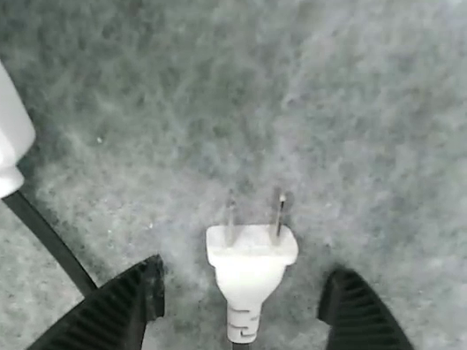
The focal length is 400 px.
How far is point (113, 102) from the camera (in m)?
0.108
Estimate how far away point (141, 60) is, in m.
0.103
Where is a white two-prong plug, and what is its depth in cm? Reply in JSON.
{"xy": [250, 257], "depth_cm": 12.1}
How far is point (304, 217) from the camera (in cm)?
12.5
